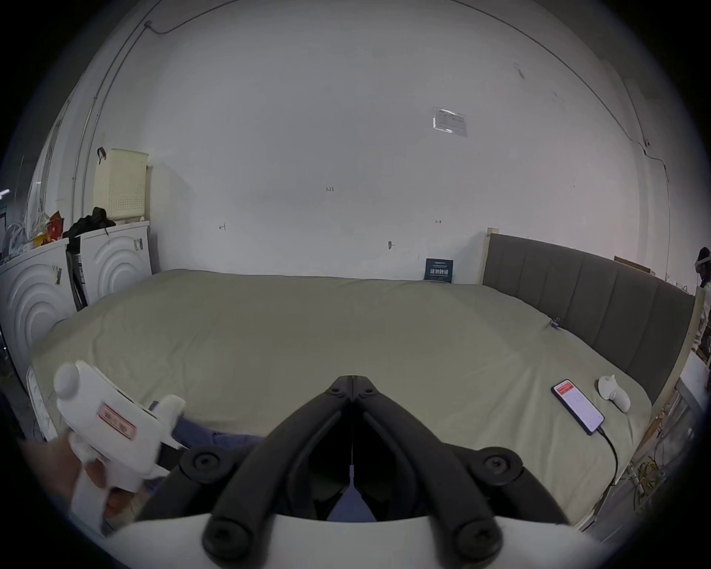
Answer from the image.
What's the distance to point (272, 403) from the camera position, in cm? 29.7 cm
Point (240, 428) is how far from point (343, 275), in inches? 38.1 in
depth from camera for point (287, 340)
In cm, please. 48.8 cm
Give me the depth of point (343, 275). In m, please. 1.159 m
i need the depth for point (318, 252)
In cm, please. 111.8 cm
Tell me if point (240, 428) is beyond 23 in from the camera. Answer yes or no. no
